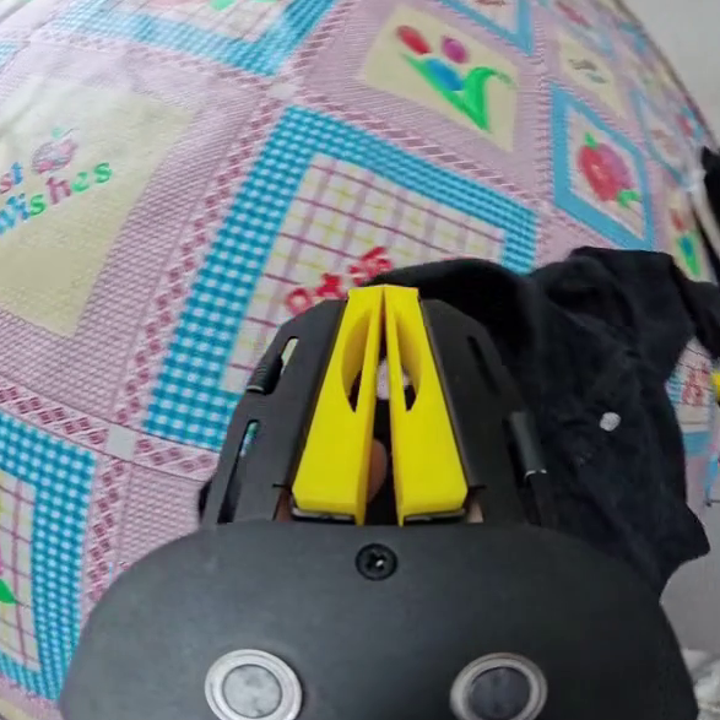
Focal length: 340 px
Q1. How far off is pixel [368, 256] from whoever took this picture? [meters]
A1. 0.210 m

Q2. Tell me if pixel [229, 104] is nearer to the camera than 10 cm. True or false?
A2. False

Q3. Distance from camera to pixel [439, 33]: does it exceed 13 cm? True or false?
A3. True

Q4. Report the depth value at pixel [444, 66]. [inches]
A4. 9.5 in

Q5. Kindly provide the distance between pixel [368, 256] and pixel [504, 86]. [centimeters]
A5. 27.2 cm

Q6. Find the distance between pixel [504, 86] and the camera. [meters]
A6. 0.267 m

